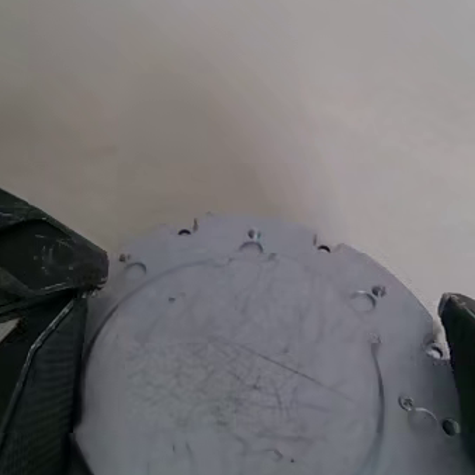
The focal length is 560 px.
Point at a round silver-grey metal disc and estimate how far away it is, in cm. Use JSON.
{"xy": [271, 419], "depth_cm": 8.2}
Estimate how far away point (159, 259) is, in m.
0.103
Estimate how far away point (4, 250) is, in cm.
9.2
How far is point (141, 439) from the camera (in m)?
0.080
